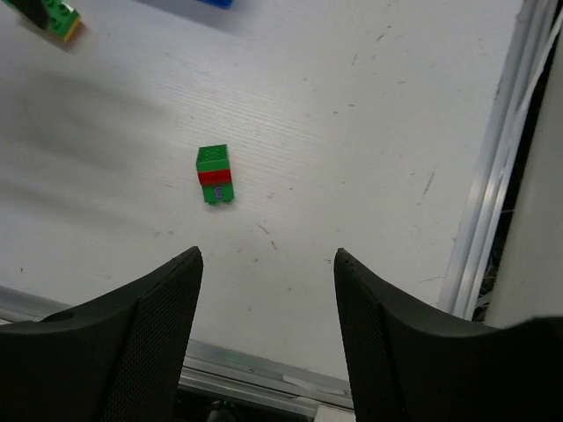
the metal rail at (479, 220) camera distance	43.6 centimetres
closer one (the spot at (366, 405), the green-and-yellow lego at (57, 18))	the spot at (366, 405)
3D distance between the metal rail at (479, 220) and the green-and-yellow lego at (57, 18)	53.0 centimetres
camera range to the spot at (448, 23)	42.5 centimetres
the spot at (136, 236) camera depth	38.0 centimetres
